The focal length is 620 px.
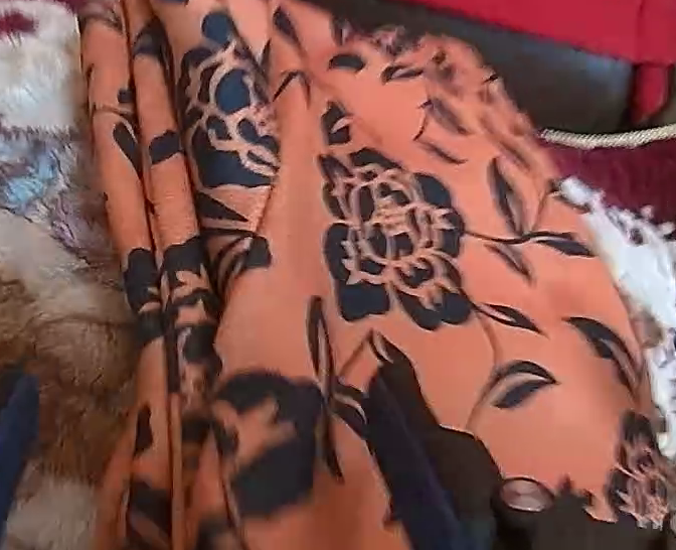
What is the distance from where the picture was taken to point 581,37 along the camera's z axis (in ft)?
1.57

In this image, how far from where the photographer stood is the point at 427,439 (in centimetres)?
9.2

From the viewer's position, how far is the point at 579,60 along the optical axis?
0.49m

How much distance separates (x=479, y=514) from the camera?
79 millimetres

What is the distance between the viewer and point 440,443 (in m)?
0.09

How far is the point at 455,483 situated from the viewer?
0.08 metres

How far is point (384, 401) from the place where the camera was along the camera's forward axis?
0.10 m

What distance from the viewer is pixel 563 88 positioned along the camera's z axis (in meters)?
0.50

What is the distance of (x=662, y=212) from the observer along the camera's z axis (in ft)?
1.84
